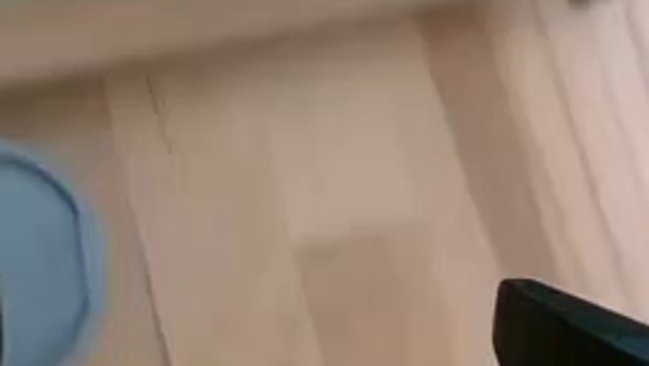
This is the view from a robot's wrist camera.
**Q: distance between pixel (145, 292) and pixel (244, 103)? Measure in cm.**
Just about 6.7 cm.

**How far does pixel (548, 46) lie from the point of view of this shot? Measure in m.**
0.308 m, roughly.

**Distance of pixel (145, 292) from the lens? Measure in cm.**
That's 23.1 cm.

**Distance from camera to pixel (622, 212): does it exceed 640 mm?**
no

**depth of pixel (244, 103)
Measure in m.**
The camera is 0.254 m from pixel (244, 103).

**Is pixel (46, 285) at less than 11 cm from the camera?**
no

